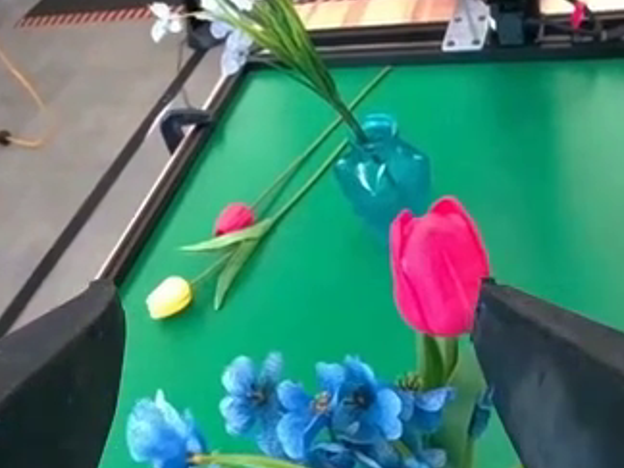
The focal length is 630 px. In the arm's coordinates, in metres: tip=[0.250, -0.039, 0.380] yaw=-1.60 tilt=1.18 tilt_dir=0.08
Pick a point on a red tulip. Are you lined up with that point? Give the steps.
Red tulip: at (436, 266)
Going straight down, the gripper lands: below the picture
Gap right in the picture ≈ 0.031 m
Gap up in the picture ≈ 0.063 m
Picture right, in the arm's axes = (cos(yaw), sin(yaw)) = (cos(-1.60), sin(-1.60)) = (-0.029, -1.000)
Picture up, in the arm's axes = (-sin(yaw), cos(yaw)) = (1.000, -0.029)
Move = gap right * picture right + gap up * picture up = 0.031 * (-0.029, -1.000) + 0.063 * (1.000, -0.029) = (0.062, -0.033) m
Target = tip + move = (0.250, -0.039) + (0.062, -0.033) = (0.312, -0.072) m
Distance to move = sqrt(0.062^2 + (-0.033)^2) = 0.070 m
Lined up (within 0.02 m)? 0.070 >= 0.02, so no
